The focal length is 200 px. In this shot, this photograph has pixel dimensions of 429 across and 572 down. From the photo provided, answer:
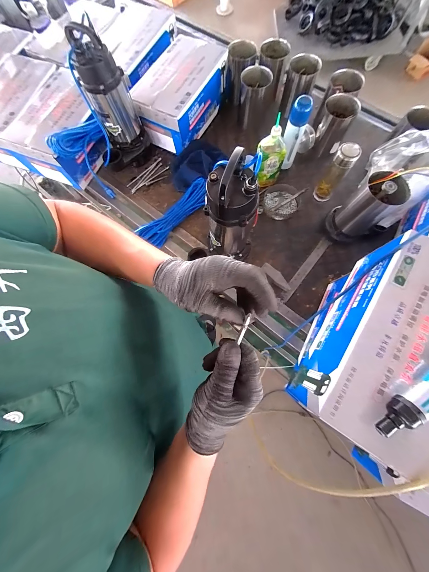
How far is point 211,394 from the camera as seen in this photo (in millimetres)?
230

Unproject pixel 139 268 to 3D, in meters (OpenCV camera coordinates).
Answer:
(-0.119, -0.028, 0.326)

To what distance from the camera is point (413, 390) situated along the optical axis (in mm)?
305

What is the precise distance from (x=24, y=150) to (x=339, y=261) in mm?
1204

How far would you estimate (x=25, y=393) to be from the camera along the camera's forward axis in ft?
0.536

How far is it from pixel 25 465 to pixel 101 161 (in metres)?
1.035

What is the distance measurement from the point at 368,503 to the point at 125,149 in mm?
2249

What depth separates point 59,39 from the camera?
89.5cm

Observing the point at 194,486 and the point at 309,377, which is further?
the point at 309,377

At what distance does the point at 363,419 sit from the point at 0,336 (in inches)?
18.93

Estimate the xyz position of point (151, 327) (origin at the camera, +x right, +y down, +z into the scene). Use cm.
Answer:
(-9.8, 6.4, 31.6)

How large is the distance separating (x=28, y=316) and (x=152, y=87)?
952 millimetres

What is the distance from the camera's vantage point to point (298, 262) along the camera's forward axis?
74.9 centimetres

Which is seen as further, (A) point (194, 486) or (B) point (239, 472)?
(B) point (239, 472)

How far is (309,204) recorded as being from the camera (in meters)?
0.818

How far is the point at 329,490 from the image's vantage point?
1.170ft

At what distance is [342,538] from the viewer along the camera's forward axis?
3.456 ft

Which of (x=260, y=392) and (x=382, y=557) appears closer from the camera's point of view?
(x=260, y=392)

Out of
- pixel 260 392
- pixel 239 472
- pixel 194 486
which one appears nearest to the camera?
pixel 260 392

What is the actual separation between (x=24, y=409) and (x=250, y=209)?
1.502 feet

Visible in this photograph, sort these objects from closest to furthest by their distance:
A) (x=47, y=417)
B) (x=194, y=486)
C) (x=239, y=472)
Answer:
(x=47, y=417)
(x=194, y=486)
(x=239, y=472)

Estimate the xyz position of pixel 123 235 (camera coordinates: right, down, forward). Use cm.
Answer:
(-14.9, -8.3, 33.3)

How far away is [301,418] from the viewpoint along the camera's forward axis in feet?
4.890
